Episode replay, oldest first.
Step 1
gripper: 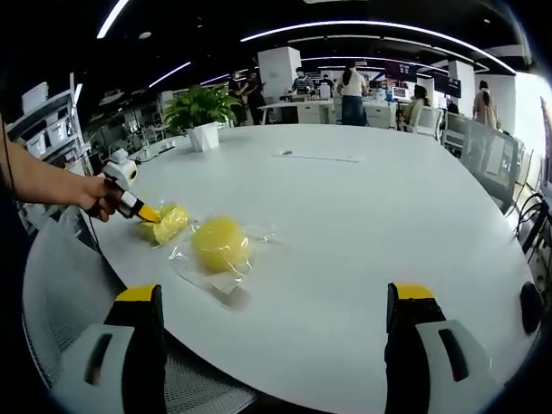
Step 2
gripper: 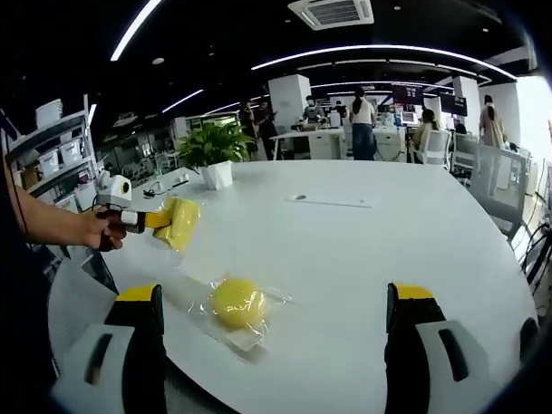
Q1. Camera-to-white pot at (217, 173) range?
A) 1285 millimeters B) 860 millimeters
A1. B

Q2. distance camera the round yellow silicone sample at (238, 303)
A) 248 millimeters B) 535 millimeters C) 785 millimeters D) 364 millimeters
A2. A

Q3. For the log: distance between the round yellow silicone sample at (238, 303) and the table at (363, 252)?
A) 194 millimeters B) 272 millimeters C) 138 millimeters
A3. B

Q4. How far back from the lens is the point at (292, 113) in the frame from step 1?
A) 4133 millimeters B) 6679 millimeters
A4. A

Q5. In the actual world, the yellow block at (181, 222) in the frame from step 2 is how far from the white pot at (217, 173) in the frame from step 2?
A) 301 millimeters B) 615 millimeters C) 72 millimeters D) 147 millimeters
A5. B

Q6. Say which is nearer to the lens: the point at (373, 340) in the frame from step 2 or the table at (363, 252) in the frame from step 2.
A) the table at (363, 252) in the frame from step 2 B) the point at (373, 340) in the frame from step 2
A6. B

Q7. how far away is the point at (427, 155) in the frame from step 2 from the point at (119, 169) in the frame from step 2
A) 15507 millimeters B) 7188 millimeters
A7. B

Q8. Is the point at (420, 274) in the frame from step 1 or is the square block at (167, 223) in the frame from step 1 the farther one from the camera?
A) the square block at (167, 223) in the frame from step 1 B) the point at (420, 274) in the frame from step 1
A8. A

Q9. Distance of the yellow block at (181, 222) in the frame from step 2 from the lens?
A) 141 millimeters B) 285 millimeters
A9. B

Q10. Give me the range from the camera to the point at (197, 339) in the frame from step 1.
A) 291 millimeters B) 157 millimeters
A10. B

